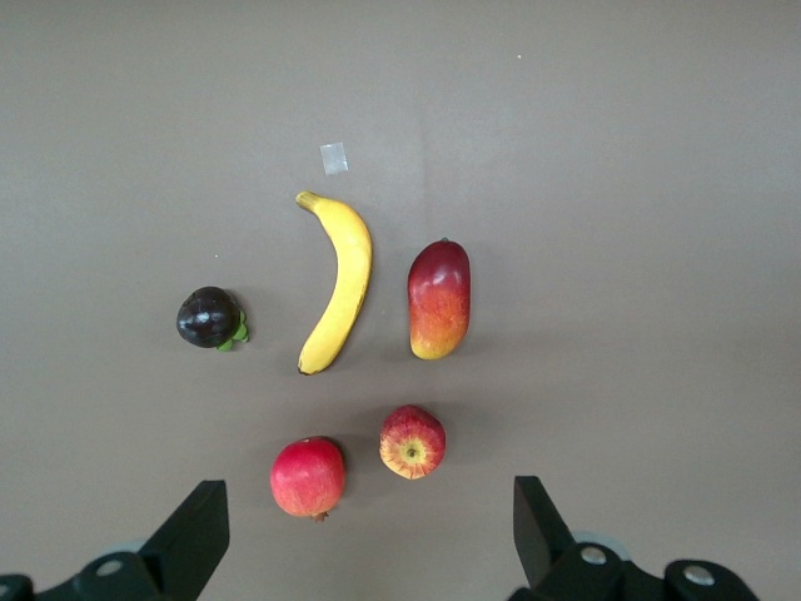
how should the end effector move to reach the banana located at (348, 234), relative to itself
Use cm. Answer: Shift 4.6 cm to the left, 10.5 cm up and 33.0 cm forward.
The apple located at (413, 435) - right of the hand or not? True or false? Answer: true
how far ahead of the gripper tips is the apple located at (413, 435) along its axis
Use cm. Answer: Close to 31.3 cm.
